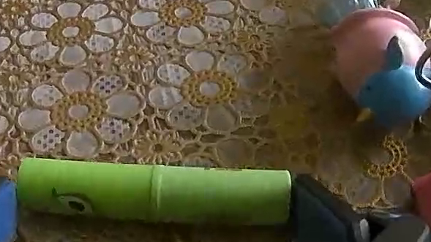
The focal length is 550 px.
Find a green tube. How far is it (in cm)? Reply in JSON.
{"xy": [154, 193], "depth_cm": 15.2}
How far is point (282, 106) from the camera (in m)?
0.19
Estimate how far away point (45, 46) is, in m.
0.23
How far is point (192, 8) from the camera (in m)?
0.24
